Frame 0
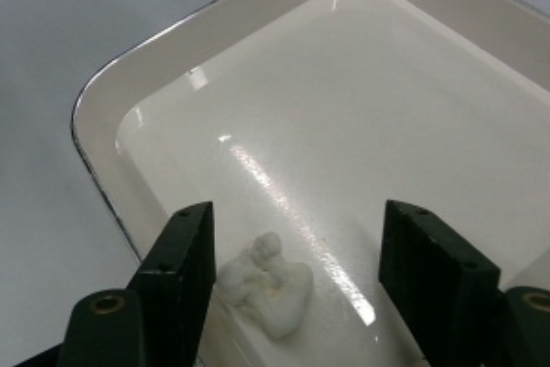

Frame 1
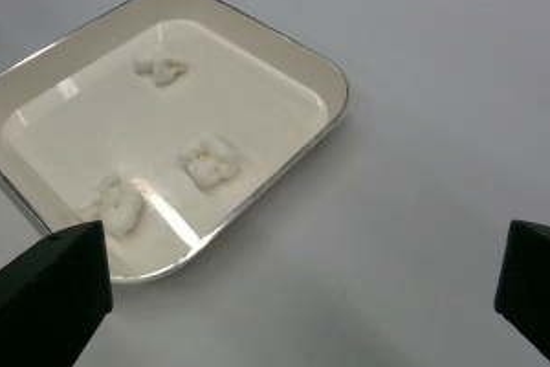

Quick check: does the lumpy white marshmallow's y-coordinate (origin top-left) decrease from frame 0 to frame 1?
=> yes
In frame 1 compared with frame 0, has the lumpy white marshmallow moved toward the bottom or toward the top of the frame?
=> toward the top
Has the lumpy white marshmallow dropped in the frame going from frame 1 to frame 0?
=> yes
